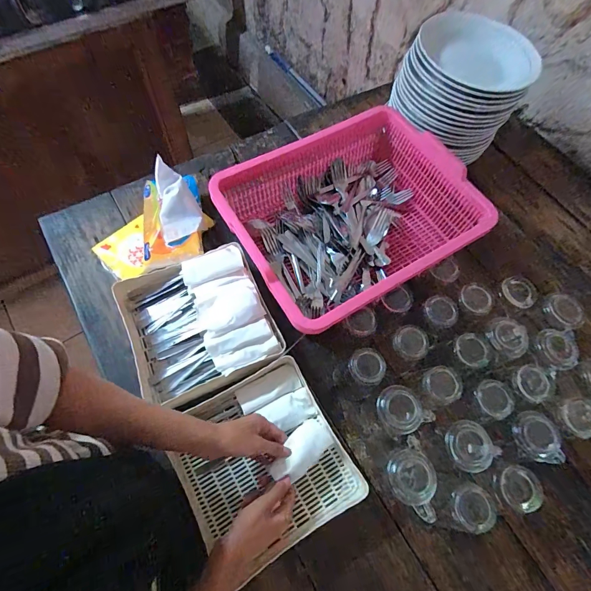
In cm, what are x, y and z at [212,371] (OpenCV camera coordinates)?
(-12.5, 11.5, 52.1)

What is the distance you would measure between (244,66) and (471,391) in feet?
6.533

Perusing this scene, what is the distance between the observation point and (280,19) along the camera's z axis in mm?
1528

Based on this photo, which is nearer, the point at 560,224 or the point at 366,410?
the point at 366,410

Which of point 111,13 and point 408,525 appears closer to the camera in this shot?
point 408,525

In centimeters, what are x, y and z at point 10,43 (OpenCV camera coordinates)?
(-56.5, -49.9, 68.8)

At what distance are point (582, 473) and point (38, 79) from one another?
126.3cm

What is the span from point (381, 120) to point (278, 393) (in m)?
0.526

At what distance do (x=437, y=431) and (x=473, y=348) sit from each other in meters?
0.132

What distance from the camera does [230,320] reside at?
0.512 m

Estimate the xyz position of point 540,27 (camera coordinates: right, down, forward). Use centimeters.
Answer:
(54.0, -59.0, 76.6)

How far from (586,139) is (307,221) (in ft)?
2.290

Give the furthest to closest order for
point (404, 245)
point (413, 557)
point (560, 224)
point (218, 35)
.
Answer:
point (218, 35)
point (560, 224)
point (404, 245)
point (413, 557)

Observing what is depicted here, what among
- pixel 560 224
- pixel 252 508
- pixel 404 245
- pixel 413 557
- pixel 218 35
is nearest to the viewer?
pixel 252 508

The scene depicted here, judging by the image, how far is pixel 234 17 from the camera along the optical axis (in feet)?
5.841

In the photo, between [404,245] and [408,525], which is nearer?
[408,525]

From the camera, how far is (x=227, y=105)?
6.142 ft

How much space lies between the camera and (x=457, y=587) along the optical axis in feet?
1.490

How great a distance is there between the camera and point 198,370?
0.523 meters

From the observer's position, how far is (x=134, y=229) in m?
0.626

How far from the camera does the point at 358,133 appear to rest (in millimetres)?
655

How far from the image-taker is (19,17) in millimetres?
769

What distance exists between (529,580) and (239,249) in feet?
2.039
